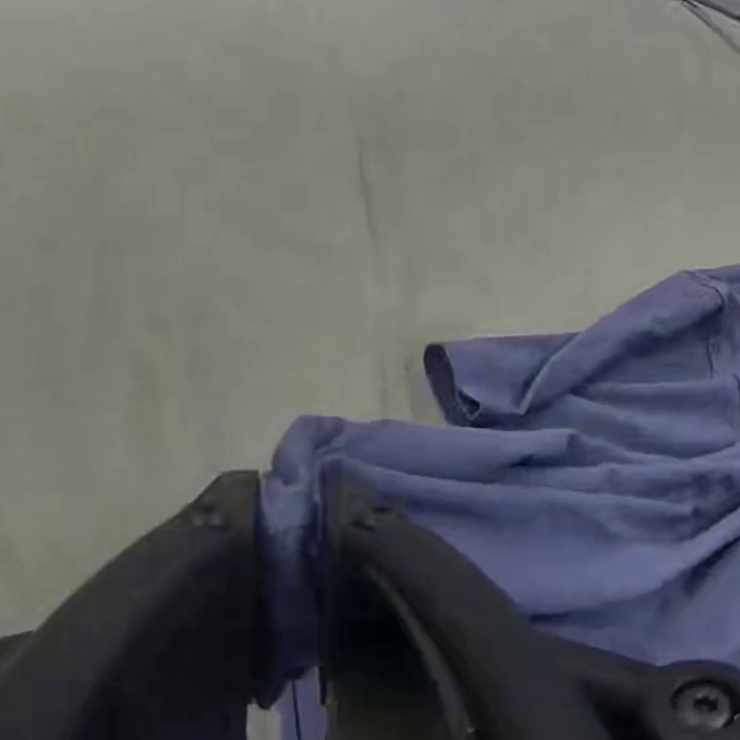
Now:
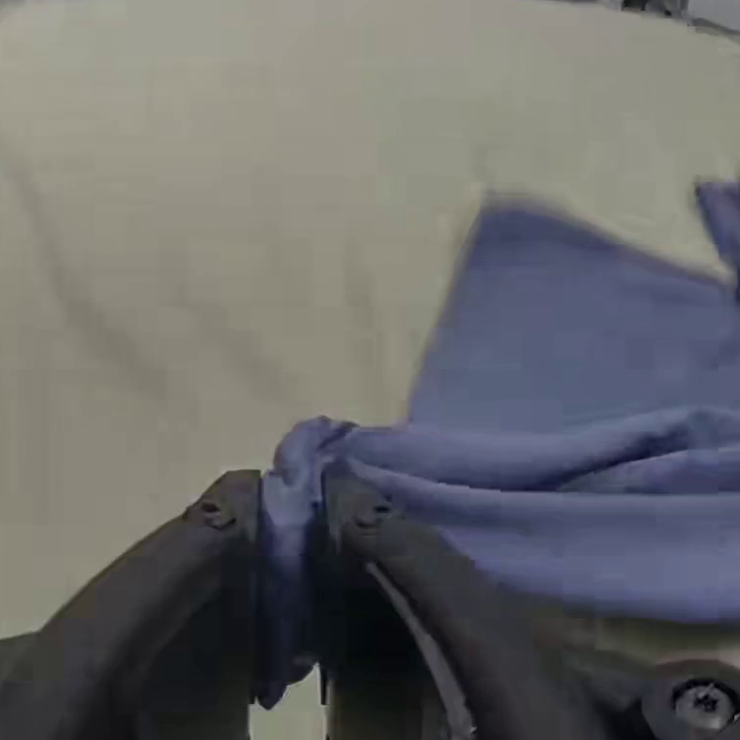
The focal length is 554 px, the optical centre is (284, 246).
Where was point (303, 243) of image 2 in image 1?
[90, 324]
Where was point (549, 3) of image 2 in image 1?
out of view
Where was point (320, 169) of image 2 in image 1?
[139, 190]
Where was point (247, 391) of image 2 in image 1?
out of view
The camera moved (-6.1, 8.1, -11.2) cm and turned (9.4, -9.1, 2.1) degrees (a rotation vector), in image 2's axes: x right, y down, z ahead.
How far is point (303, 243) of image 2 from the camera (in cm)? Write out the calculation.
Match in image 1: (90, 324)
Lens distortion: too large to triangulate
Depth ~ 35.8 cm
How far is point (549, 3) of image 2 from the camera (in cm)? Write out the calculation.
Match in image 1: out of view, so can't triangulate
Depth ~ 86.0 cm
